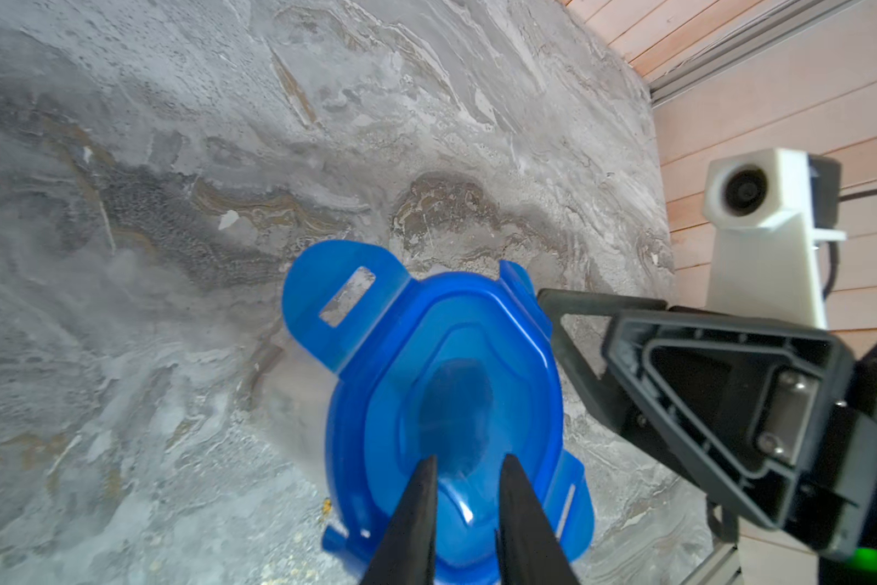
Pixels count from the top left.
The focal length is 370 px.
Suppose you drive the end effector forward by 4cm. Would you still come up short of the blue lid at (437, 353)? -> no
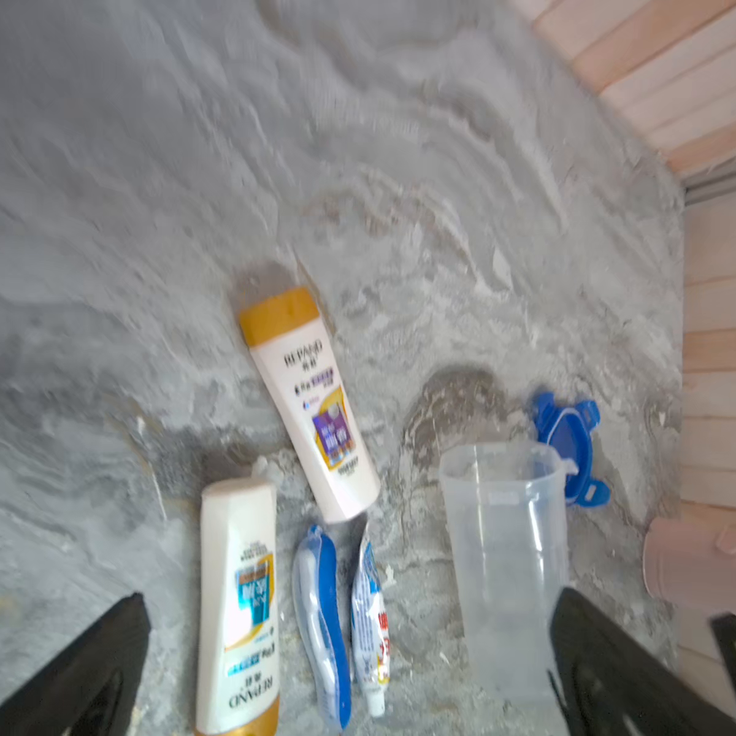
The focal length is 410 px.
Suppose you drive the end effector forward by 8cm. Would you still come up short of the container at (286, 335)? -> yes
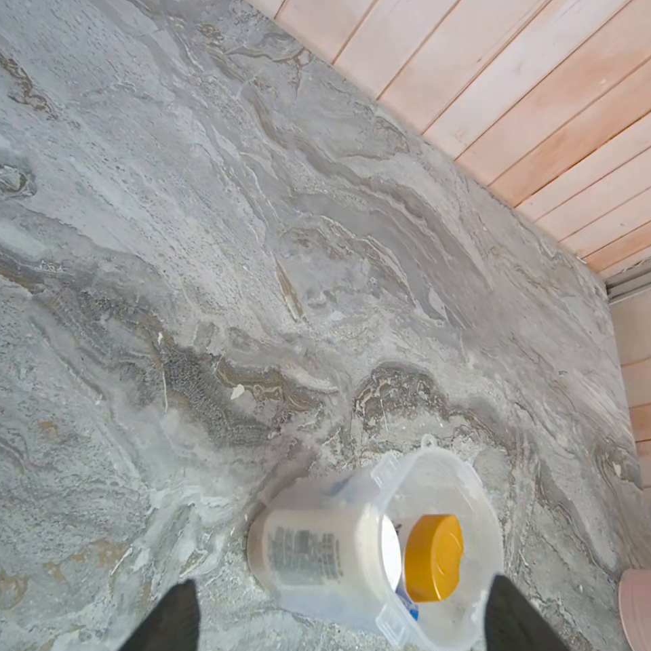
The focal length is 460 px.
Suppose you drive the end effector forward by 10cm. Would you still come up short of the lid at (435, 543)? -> no
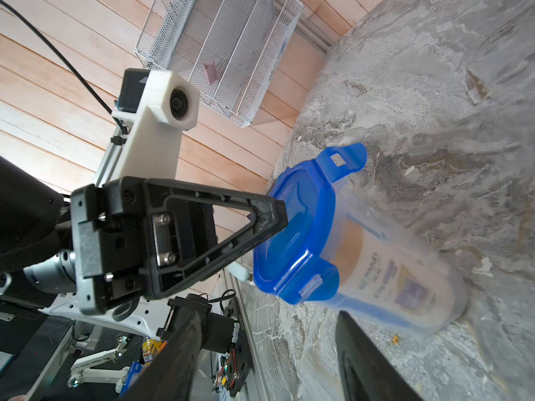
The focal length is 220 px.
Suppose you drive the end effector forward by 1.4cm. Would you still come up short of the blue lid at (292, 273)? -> yes
